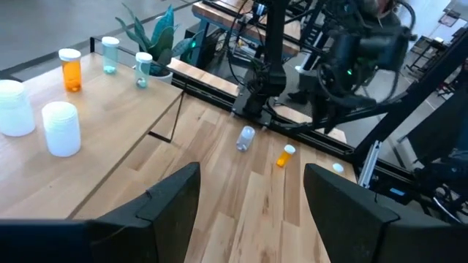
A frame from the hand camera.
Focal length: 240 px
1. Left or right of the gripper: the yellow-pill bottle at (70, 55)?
Left
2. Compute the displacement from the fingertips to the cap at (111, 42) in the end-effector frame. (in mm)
227 mm to the left / 65 mm up / 340 mm forward
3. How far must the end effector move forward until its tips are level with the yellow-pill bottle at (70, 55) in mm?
263 mm
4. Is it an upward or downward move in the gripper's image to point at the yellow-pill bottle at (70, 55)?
Up
